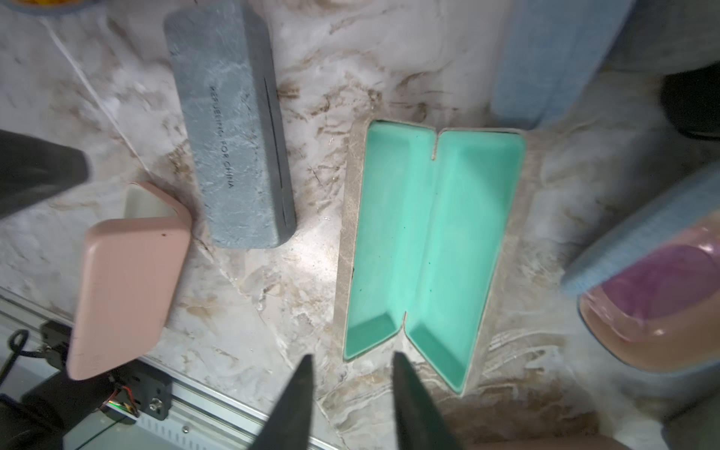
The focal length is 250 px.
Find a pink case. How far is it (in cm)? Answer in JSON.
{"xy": [136, 247], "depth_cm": 19.8}
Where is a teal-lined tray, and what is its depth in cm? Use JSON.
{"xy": [436, 199], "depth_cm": 18.0}
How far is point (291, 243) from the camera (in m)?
0.233
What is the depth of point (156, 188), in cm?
24.5
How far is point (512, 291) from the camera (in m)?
0.202
